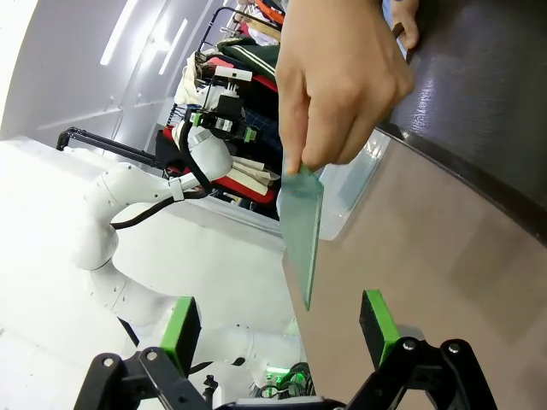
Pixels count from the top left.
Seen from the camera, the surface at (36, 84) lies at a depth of 1.59 m.
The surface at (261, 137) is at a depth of 1.71 m.
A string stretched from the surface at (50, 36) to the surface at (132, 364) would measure 2.38 m.
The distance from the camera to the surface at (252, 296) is 1.99 m.
